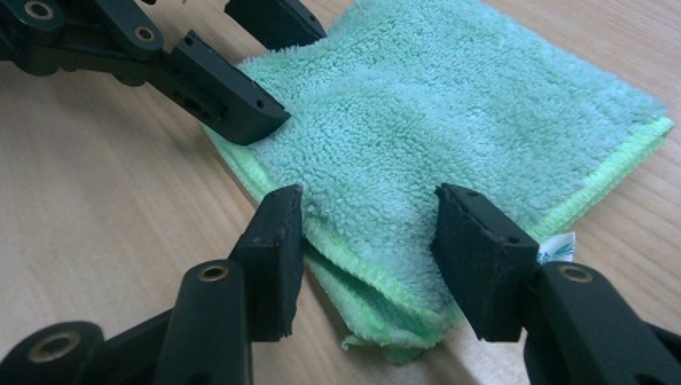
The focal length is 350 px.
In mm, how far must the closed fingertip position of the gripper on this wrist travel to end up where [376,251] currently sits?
26

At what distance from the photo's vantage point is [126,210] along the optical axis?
4.99 inches

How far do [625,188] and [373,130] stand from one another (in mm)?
95

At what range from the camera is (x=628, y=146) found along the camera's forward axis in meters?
0.10

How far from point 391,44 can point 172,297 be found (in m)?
0.12

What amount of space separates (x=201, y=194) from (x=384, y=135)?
0.07 metres

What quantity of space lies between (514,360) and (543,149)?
0.06 m

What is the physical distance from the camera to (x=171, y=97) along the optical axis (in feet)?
0.37

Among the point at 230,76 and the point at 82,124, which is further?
the point at 82,124

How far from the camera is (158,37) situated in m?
0.10

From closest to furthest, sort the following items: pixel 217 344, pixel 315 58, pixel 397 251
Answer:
pixel 217 344 → pixel 397 251 → pixel 315 58

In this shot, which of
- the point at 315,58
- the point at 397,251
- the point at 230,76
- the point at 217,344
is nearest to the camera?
the point at 217,344

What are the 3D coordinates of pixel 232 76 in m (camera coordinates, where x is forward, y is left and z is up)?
(0.112, 0.035, 0.037)

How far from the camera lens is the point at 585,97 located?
106mm

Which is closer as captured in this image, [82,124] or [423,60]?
[423,60]

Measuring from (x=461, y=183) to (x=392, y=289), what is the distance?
3.5cm

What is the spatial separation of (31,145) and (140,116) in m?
0.04

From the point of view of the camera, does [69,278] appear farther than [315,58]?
No

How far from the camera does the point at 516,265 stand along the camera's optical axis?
65 millimetres

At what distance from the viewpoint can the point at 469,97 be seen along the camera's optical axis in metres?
0.11

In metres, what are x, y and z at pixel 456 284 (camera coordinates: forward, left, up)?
(0.079, -0.027, -0.021)

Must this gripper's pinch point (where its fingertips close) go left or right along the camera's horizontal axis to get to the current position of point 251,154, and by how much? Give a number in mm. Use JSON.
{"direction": "left", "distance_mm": 41}

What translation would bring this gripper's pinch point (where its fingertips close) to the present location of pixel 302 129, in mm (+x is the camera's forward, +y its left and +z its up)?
(3, 21, 27)

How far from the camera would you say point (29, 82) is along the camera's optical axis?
0.556ft

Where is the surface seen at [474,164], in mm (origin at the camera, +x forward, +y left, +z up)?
(97, -38, 8)

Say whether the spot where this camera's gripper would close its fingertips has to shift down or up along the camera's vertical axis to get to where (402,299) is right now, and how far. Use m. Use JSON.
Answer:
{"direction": "down", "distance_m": 0.018}

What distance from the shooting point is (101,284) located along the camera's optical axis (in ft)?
0.37
